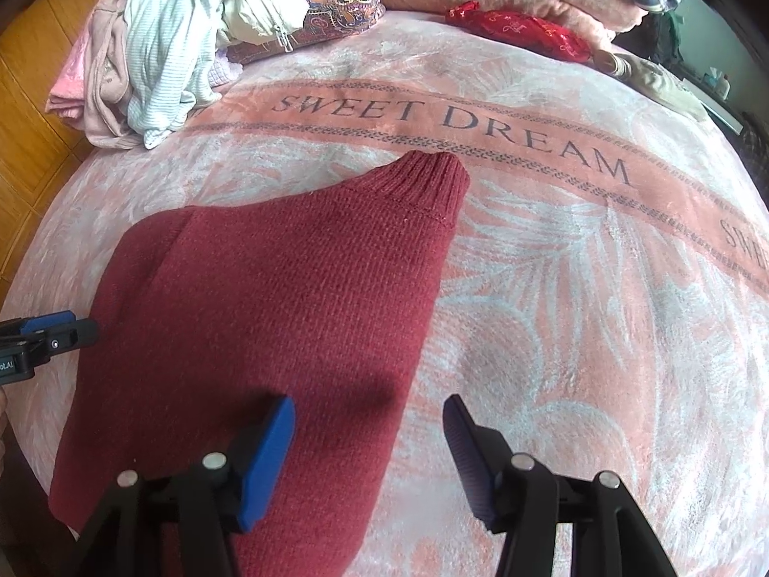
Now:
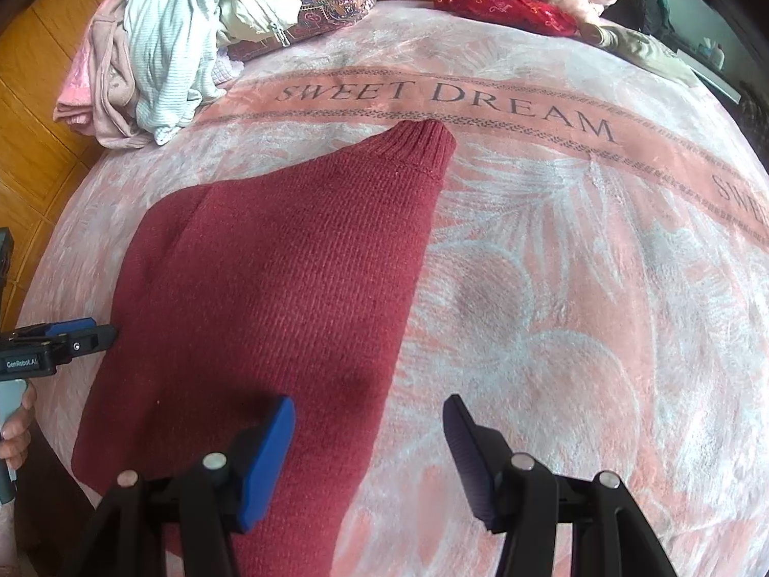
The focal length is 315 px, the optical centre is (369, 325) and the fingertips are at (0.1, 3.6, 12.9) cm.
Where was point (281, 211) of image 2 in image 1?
[271, 257]
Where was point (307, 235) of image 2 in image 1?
[299, 296]
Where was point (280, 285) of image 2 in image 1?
[269, 350]
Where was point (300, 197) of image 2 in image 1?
[292, 242]
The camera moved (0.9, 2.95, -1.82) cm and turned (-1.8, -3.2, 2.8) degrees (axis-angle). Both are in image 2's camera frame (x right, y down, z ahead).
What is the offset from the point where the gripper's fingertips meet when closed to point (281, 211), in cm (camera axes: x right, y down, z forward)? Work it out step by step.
Match in image 1: (271, 257)
Lens distortion: too large to triangulate
Estimated depth ≈ 18.0 cm
Right of the camera ≈ -5.4 cm
Down from the camera ≈ -7.0 cm
From the fingertips = (right, down, depth) − fingertips = (-5.4, -7.0, 18.0) − (0.1, 3.6, 12.9) = (-5.5, -10.6, 5.1) cm
If I closed now, would that point be between the fingertips? no
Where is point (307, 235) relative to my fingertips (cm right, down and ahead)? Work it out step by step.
Match in image 1: (299, 296)
Lens distortion: too large to triangulate
Estimated depth ≈ 16.5 cm
Right of the camera ≈ -3.4 cm
Down from the camera ≈ -4.9 cm
From the fingertips = (right, down, depth) − fingertips = (-3.4, -4.9, 16.5) − (0.1, 3.6, 12.9) = (-3.5, -8.5, 3.6) cm
If I closed now, would that point be between the fingertips? no
